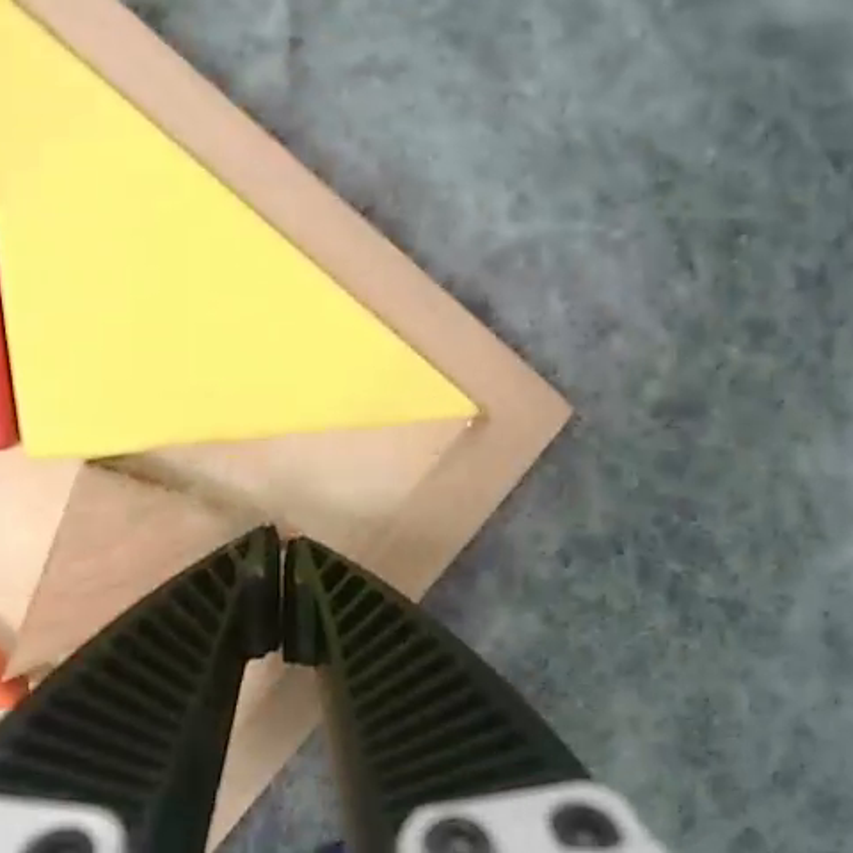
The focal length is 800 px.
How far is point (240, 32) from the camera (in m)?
0.12
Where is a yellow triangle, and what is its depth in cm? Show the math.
Location: (169, 320)
Opposite edges: (22, 434), (232, 194)
Span in the image = √((232 - 22)² + (434 - 194)²) = 319 px
Physical span ≈ 4.6 cm
Depth = focal length × physical span / span in the image = 800 × 4.6 / 319 = 11.5 cm
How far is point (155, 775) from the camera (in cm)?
8.1
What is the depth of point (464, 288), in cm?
13.0
